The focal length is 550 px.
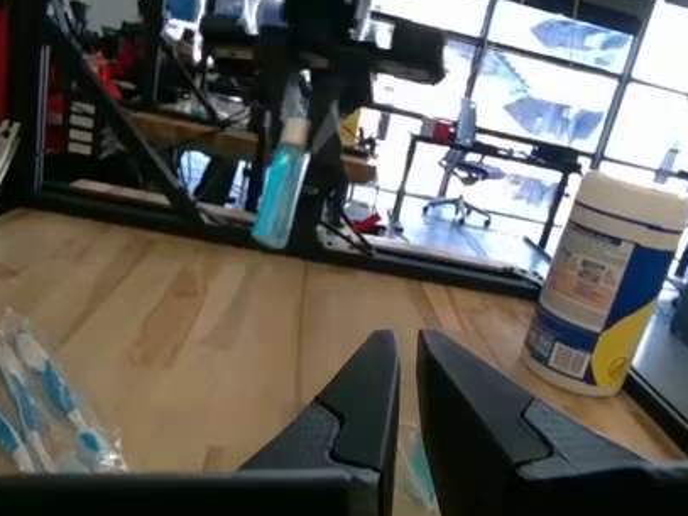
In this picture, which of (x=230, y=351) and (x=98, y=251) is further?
(x=98, y=251)

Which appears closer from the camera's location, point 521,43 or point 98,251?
point 98,251

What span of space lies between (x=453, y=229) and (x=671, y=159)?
6.140 feet

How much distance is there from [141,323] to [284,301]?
6.38 inches

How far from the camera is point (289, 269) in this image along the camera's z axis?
71.4cm

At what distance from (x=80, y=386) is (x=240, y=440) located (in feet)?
0.405

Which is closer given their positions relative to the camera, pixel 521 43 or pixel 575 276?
pixel 575 276

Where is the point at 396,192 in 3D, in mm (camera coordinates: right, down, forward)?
(403, -503, 4231)

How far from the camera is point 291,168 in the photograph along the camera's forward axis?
0.385m

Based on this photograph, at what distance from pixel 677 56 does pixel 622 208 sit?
15.034ft

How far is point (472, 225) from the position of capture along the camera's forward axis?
4349 millimetres

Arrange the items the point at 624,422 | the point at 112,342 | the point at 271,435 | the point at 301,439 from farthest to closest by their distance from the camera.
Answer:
1. the point at 624,422
2. the point at 112,342
3. the point at 271,435
4. the point at 301,439

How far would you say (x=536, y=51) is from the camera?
429.6 centimetres

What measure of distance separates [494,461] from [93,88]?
739mm

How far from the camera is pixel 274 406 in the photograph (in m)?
0.422

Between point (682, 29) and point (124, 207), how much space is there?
15.473 ft

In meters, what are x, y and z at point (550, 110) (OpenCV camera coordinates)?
(1.655, -1.178, 4.377)

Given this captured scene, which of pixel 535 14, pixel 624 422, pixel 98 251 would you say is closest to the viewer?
pixel 624 422

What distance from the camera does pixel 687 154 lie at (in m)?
4.243

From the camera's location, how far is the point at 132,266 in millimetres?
615

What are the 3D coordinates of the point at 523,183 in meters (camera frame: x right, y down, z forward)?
(1.406, -0.582, 4.288)

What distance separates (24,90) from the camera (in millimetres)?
672

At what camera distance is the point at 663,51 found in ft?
13.649
